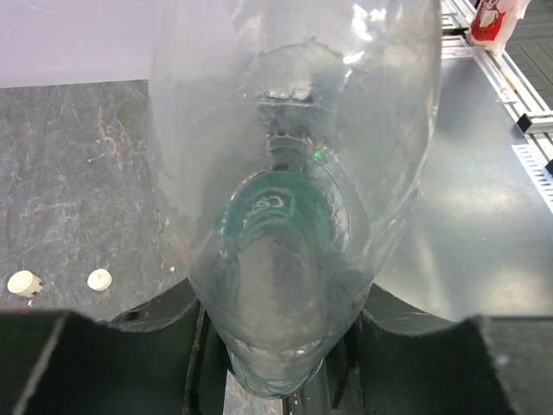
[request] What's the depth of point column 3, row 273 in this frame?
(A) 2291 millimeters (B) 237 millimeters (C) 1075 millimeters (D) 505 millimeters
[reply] (D) 505 millimeters
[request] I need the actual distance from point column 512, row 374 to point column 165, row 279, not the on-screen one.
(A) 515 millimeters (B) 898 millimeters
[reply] (A) 515 millimeters
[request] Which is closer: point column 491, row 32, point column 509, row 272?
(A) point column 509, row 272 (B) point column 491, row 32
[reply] (A) point column 509, row 272
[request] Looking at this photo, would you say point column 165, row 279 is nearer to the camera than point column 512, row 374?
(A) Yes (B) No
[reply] (B) No
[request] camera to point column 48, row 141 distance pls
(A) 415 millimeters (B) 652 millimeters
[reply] (B) 652 millimeters
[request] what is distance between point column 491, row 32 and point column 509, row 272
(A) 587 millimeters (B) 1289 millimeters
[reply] (A) 587 millimeters
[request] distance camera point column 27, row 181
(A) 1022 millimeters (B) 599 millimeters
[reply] (B) 599 millimeters
